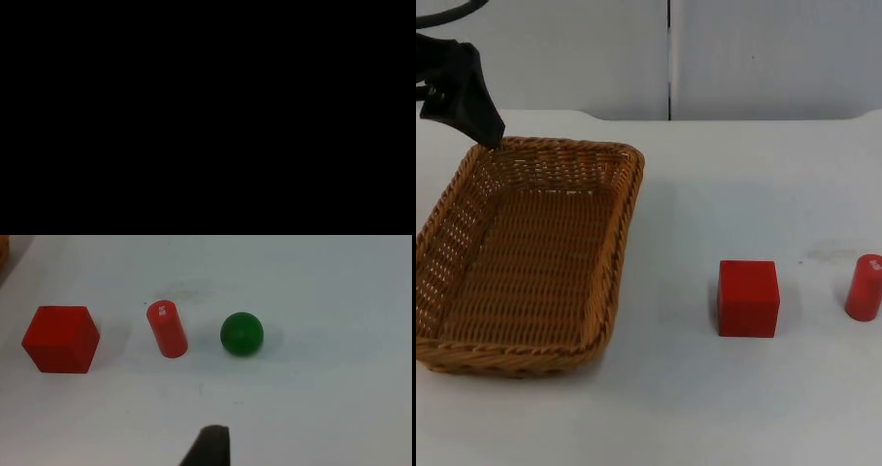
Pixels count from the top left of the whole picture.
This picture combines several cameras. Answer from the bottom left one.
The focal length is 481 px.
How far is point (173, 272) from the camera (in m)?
0.574
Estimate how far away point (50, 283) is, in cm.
57.6
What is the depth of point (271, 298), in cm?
53.5
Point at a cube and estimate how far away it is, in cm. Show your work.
Position in the image: (61, 338)
Edges: (23, 339), (99, 339)
Apparent span = 99 - 23 = 76 px
Physical span ~ 7.4 cm
Distance from the camera = focal length * physical span / apparent span = 481 * 7.4 / 76 = 46.8 cm
